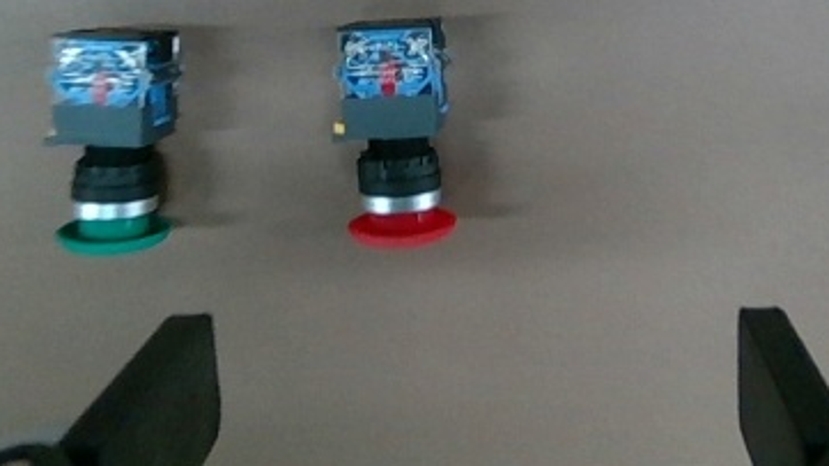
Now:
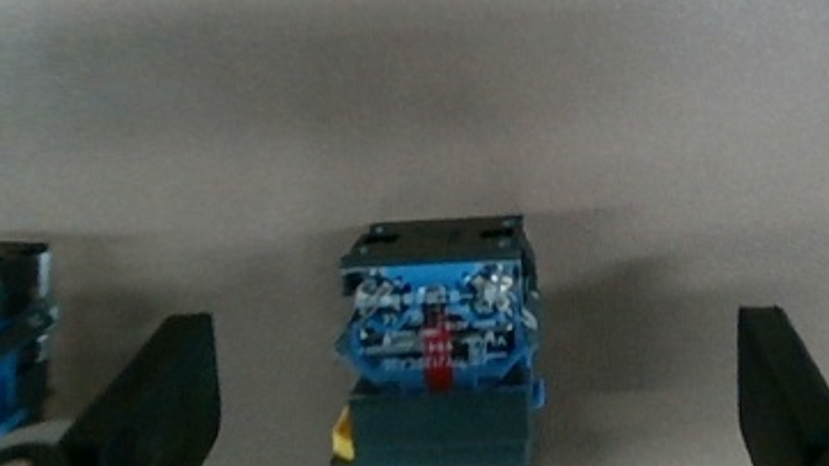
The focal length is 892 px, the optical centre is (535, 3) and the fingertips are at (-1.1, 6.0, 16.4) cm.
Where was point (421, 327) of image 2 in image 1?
[379, 62]
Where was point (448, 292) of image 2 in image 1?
[393, 45]
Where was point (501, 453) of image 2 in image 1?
[420, 129]
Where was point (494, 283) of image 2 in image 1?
[418, 41]
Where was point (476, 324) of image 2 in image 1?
[407, 62]
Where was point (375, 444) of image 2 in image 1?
[355, 125]
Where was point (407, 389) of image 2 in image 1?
[372, 95]
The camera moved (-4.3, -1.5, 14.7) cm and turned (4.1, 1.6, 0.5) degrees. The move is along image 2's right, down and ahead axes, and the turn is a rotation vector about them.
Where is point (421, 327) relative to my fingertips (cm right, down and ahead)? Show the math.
Match in image 1: (379, 62)
Lens distortion: small
With the camera's turn undone = (379, 62) rotated by (-4.1, -1.6, -0.5) degrees = (353, 129)
Parallax in y = 129 − 327 = -198 px
Pixels from centre = 129 − 3 = 126 px
Depth = (focal length × move down − pixels from centre × move ahead) ÷ parallax = (892 × (-1.5) − 126 × 14.7) ÷ (-198) = (-1338 − 1852.2) ÷ (-198) = -3190.2 ÷ (-198) = 16.1 cm
Right of the camera = (x − centre x) × depth ÷ focal length = (421 − 535) × 16.1 ÷ 892 = -2.1 cm
Down from the camera = (y − centre y) × depth ÷ focal length = (327 − 3) × 16.1 ÷ 892 = 5.8 cm
Offset = (right, down, depth) − fingertips = (-2.1, 5.8, 16.1) − (-1.1, 6.0, 16.4) = (-1.0, -0.2, -0.3) cm
Between the fingers? yes
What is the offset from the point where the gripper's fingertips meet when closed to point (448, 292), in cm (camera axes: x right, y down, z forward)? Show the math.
Match in image 1: (393, 45)
Lens distortion: small
With the camera's turn undone = (393, 45) rotated by (-4.1, -1.6, -0.5) degrees = (367, 111)
Parallax in y = 111 − 292 = -181 px
Pixels from centre = 111 − 3 = 108 px
Depth = (focal length × move down − pixels from centre × move ahead) ÷ parallax = (892 × (-1.5) − 108 × 14.7) ÷ (-181) = (-1338 − 1587.6) ÷ (-181) = -2925.6 ÷ (-181) = 16.2 cm
Right of the camera = (x − centre x) × depth ÷ focal length = (448 − 535) × 16.2 ÷ 892 = -1.6 cm
Down from the camera = (y − centre y) × depth ÷ focal length = (292 − 3) × 16.2 ÷ 892 = 5.2 cm
Offset = (right, down, depth) − fingertips = (-1.6, 5.2, 16.2) − (-1.1, 6.0, 16.4) = (-0.5, -0.8, -0.2) cm
Between the fingers? yes
